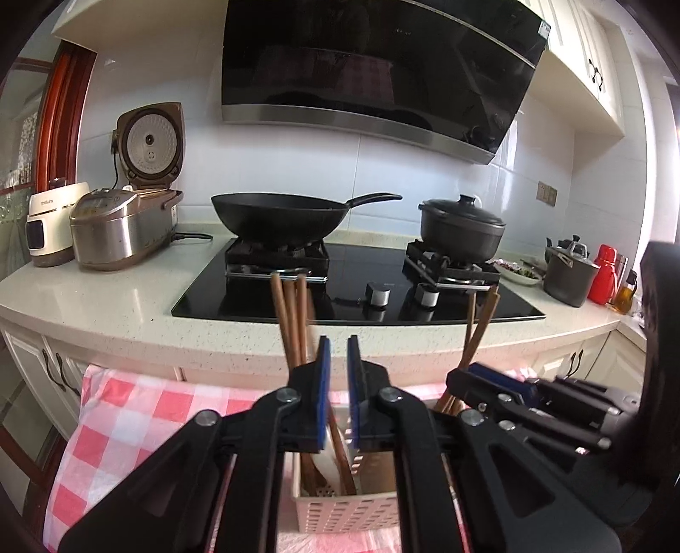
For this image, determine the depth of the surface at (188, 238).
A: 719 mm
B: 1309 mm
C: 217 mm
D: 395 mm
A
Could you check which is nearer to the camera, the surface at (523, 238) or the surface at (274, 201)?
A: the surface at (274, 201)
B: the surface at (523, 238)
A
From where this photo was taken, how far away is the surface at (393, 341)?
A: 376 mm
B: 671 mm
A
Given the surface at (124, 226) and the surface at (189, 219), return the one closer to the camera.
A: the surface at (124, 226)
B: the surface at (189, 219)
A
Find the distance between the surface at (334, 237) and the camera.
A: 458 mm
B: 864 mm
B
distance from the surface at (124, 226) to the surface at (393, 341)?
A: 397 mm
B: 1376 mm
C: 601 mm
D: 909 mm
C
Distance between the surface at (523, 238) and the surface at (188, 238) please
A: 3054 mm
B: 14631 mm
C: 1395 mm
D: 6684 mm
C
I want to know how far the surface at (274, 201) is from the surface at (189, 219).
A: 200 mm
B: 367 mm
B
